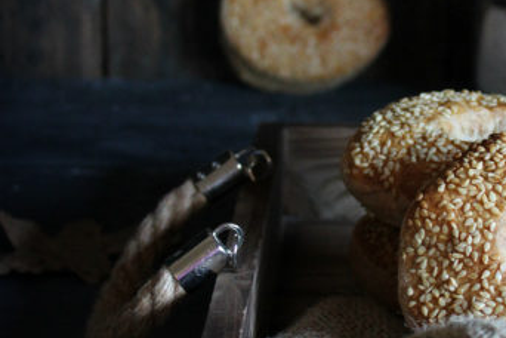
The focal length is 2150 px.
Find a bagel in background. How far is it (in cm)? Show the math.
Position in the image: (301, 22)
Edges: (219, 21), (389, 22)
Apparent span = sqrt((389 - 219)^2 + (22 - 21)^2) = 170 px
Real span: about 9.3 cm
Depth = focal length * real span / apparent span = 2150 * 9.3 / 170 = 117.6 cm
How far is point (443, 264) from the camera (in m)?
0.76
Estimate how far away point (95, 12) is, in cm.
123.1
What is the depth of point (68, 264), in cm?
94.3
